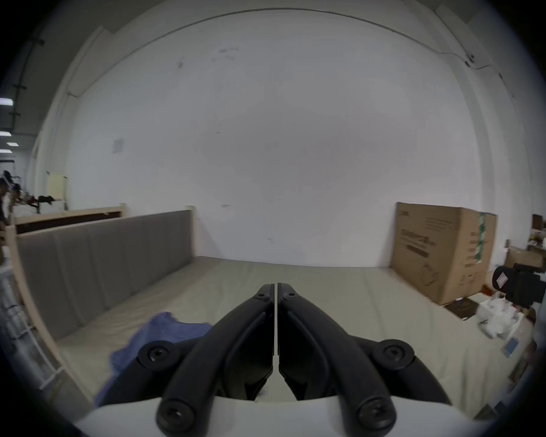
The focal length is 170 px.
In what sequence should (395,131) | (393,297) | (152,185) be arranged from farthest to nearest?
(152,185) → (395,131) → (393,297)

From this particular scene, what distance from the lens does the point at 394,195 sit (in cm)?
102.8

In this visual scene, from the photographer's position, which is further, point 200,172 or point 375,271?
point 200,172

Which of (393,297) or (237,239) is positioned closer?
(393,297)

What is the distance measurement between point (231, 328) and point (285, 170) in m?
1.105

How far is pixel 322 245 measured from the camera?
1125 mm

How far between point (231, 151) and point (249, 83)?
1.980 feet

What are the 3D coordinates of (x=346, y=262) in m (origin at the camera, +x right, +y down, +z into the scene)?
(0.524, 0.317, 1.116)

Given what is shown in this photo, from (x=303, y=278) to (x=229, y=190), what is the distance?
760mm

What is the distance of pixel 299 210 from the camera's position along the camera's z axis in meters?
1.118

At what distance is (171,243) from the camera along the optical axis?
89.2cm

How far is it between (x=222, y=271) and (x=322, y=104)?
4.363ft

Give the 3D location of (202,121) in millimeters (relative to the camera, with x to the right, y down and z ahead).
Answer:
(-559, -761, 1112)

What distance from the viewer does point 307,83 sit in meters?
1.001

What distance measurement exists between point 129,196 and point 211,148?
998 mm

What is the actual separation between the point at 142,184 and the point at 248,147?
104.6cm

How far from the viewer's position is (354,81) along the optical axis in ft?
3.116

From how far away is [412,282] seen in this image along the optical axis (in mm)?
762

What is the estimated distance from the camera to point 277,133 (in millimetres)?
1074

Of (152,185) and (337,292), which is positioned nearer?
(337,292)

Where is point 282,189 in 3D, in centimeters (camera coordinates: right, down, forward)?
(6.6, -19.2, 111.5)

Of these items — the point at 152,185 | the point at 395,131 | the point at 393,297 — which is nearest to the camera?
the point at 393,297

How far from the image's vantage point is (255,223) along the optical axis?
3.800 feet
